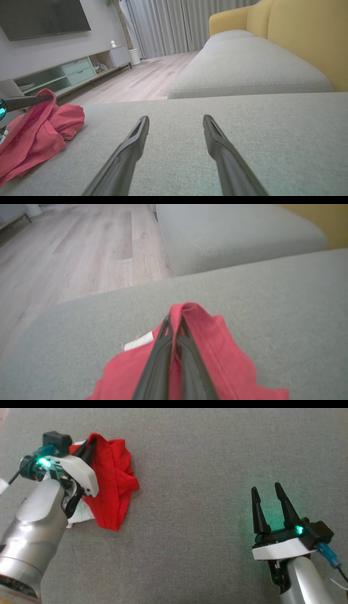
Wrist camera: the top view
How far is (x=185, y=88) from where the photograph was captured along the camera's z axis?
52.1 centimetres

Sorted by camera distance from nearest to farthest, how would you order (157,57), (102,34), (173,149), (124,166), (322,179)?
(124,166), (322,179), (173,149), (102,34), (157,57)

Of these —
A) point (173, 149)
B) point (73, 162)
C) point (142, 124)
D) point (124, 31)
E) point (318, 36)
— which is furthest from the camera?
point (124, 31)

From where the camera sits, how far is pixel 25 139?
233mm

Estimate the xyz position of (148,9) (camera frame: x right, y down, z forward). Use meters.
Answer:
(-0.626, -2.386, 3.165)

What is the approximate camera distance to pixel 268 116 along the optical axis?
0.214 m

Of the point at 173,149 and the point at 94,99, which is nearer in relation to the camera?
the point at 173,149

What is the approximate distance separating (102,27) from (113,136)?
3166 millimetres

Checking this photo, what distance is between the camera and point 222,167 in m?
0.070

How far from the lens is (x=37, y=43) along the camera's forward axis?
1687mm

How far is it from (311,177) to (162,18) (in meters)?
3.820

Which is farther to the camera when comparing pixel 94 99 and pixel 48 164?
pixel 94 99

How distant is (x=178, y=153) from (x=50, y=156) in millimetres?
242

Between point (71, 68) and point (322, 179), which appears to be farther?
point (71, 68)

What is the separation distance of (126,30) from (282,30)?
9.844 feet

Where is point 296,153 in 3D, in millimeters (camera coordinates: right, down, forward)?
(141, 51, 149)

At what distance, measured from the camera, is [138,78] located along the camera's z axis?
2119 millimetres

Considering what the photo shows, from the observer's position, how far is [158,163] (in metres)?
0.176

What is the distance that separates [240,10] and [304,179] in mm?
2692

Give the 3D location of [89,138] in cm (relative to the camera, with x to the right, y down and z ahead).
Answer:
(-16.6, 6.0, 26.2)

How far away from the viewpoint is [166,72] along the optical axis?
6.698 ft

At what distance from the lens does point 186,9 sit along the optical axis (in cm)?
295.8

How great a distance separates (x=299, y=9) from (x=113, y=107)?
97.7 centimetres
